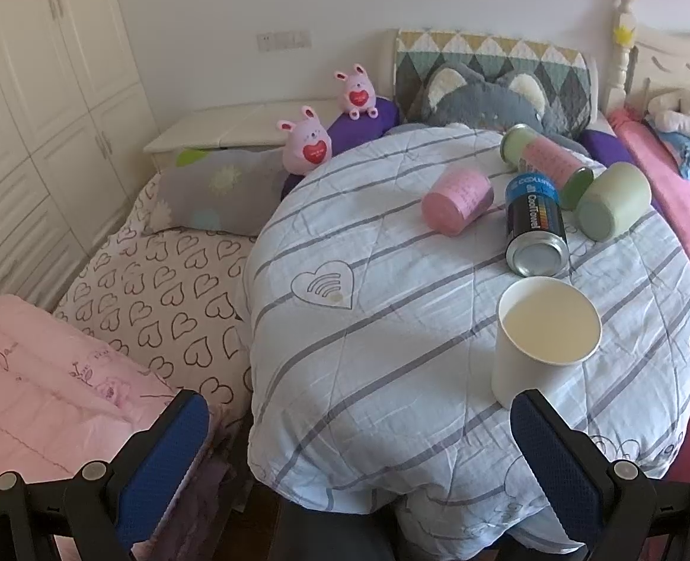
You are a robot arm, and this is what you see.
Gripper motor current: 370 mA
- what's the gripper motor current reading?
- The gripper motor current is 370 mA.
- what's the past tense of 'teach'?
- Taught
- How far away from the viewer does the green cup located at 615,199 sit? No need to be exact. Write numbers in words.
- Three hundred twenty-seven millimetres.
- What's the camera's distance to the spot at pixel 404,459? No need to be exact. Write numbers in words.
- Two hundred forty-nine millimetres.
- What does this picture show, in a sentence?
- A gripper's view of cups and a can resting on a striped quilt in a bedroom.
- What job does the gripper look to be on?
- Probably picking up cups or cans
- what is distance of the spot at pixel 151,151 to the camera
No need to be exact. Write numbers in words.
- One thousand four hundred forty-three millimetres.
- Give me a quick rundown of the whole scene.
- It's a bedroom with a pale striped quilt draped over a raised surface, and a white cup, a can and several pink and green cup-like items on top. Two pink rabbit-like figures sit toward the back near some pillows, with white cabinets on the left. Two dark gripper fingers with blue pads come in at the bottom corners.
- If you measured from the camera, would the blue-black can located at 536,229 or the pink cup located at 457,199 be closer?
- The blue-black can.
